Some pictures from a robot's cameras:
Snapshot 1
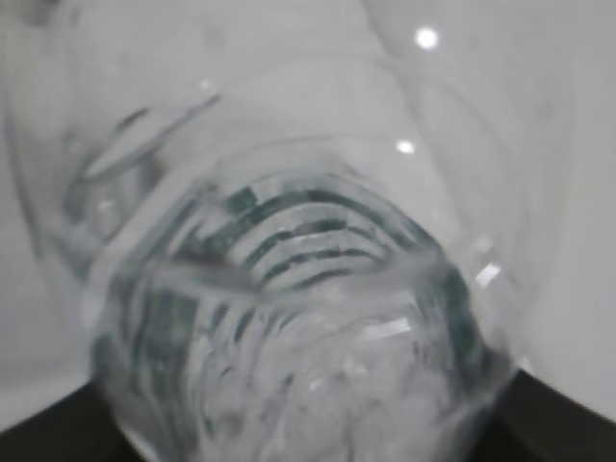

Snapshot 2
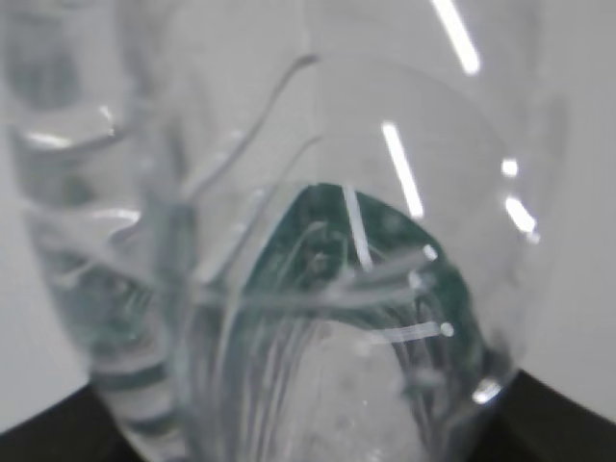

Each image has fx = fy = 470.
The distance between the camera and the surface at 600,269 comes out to 0.258 m.
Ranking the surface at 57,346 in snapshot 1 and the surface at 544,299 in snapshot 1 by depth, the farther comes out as the surface at 544,299 in snapshot 1.
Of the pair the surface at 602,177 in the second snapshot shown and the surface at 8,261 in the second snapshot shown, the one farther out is the surface at 8,261 in the second snapshot shown.
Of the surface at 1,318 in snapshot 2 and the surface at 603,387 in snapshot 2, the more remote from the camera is the surface at 1,318 in snapshot 2.
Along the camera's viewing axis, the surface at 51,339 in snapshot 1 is 0.220 m out.
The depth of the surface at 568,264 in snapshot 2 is 0.263 m.
